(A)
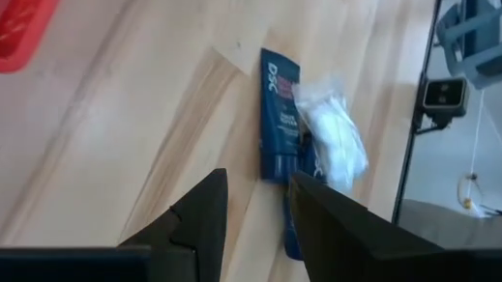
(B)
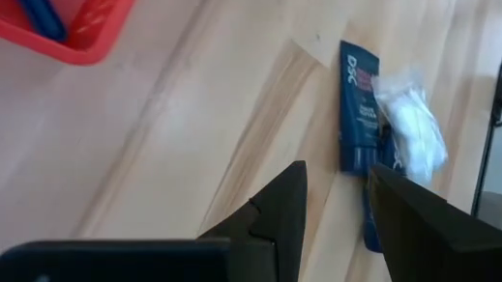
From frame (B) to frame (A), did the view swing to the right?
yes

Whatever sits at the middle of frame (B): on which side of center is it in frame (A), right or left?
left

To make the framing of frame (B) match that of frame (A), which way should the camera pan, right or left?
right

